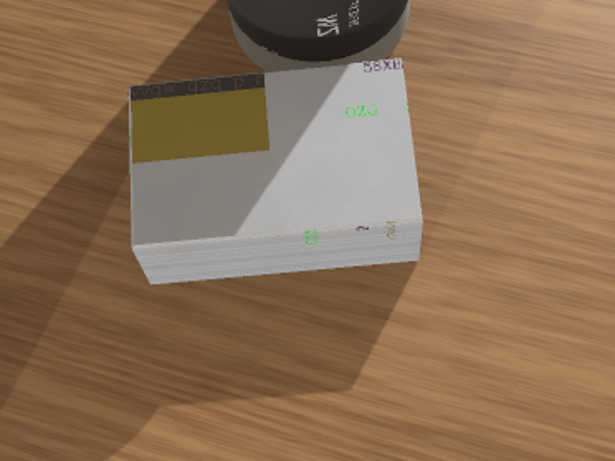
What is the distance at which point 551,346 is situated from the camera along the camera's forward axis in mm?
340

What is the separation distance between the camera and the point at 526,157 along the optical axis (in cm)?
36.3

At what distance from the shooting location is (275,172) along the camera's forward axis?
1.082ft

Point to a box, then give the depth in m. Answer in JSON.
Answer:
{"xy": [273, 172], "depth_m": 0.330}

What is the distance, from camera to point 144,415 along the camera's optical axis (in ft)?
1.109

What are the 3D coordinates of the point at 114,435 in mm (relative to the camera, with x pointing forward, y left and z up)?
(336, 56, -59)

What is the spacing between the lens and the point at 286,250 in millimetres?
334

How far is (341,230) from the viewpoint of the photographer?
32.4 centimetres

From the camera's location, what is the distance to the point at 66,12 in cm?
39.1

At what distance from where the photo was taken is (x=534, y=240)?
1.156ft
